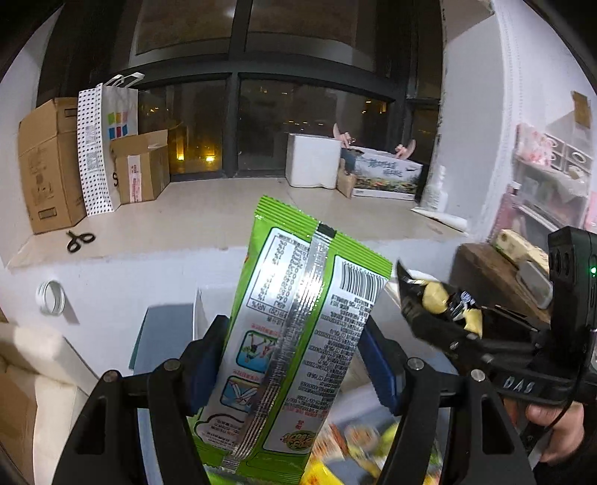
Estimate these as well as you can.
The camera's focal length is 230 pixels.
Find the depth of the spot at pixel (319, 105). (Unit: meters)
Estimated at 0.774 meters.
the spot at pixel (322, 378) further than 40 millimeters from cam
yes
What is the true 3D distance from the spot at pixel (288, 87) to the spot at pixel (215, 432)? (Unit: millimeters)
The distance is about 975 millimeters.
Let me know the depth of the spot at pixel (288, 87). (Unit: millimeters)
709 millimeters or so.
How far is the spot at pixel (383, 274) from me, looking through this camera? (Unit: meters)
I'd estimate 0.107 meters.
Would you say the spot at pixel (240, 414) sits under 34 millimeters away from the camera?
no
